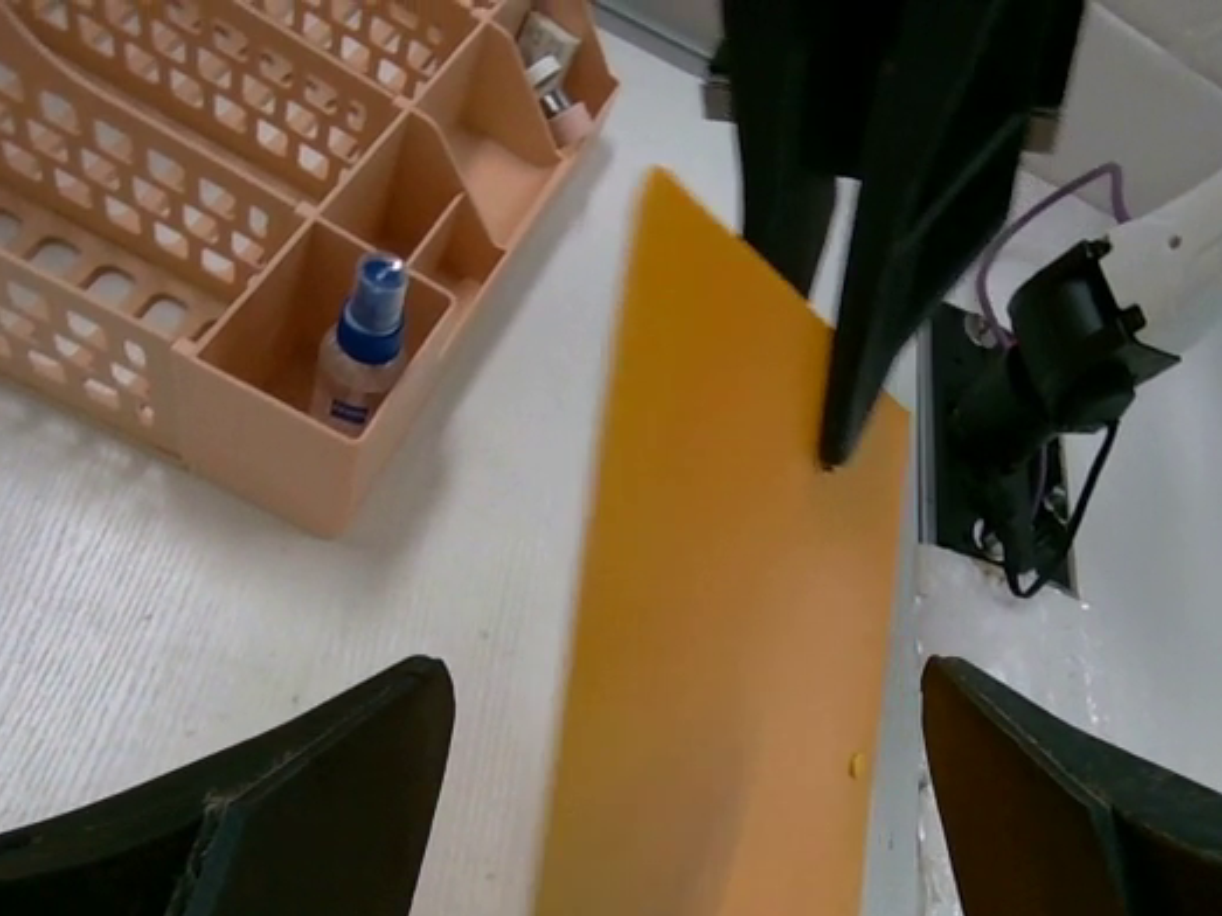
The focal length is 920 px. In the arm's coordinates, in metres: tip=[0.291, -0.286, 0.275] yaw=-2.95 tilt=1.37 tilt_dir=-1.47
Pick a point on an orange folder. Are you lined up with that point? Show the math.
Orange folder: at (734, 704)
Where the gripper would land if it went straight down: (683, 673)
Gap right in the image ≈ 0.007 m
Gap up in the image ≈ -0.005 m
Image right, in the arm's axes = (cos(yaw), sin(yaw)) = (cos(-2.95), sin(-2.95)) = (-0.982, -0.190)
Image up, in the arm's axes = (-sin(yaw), cos(yaw)) = (0.190, -0.982)
Move = gap right × image right + gap up × image up = 0.007 × (-0.982, -0.190) + (-0.005) × (0.190, -0.982) = (-0.008, 0.004) m
Goal = tip + move = (0.291, -0.286) + (-0.008, 0.004) = (0.283, -0.282) m
Length of the move = √((-0.008)² + 0.004²) = 0.009 m
Lined up (within 0.02 m)? 0.009 < 0.02, so yes
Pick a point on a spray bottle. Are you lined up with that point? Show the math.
Spray bottle: at (363, 339)
Where the gripper would land if it went straight down: (683, 673)
Gap right in the image ≈ -0.063 m
Gap up in the image ≈ 0.169 m
Image right, in the arm's axes = (cos(yaw), sin(yaw)) = (cos(-2.95), sin(-2.95)) = (-0.982, -0.190)
Image up, in the arm's axes = (-sin(yaw), cos(yaw)) = (0.190, -0.982)
Move = gap right × image right + gap up × image up = -0.063 × (-0.982, -0.190) + 0.169 × (0.190, -0.982) = (0.094, -0.154) m
Goal = tip + move = (0.291, -0.286) + (0.094, -0.154) = (0.385, -0.440) m
Length of the move = √(0.094² + (-0.154)²) = 0.180 m
Lined up (within 0.02 m)? 0.180 ≥ 0.02, so no
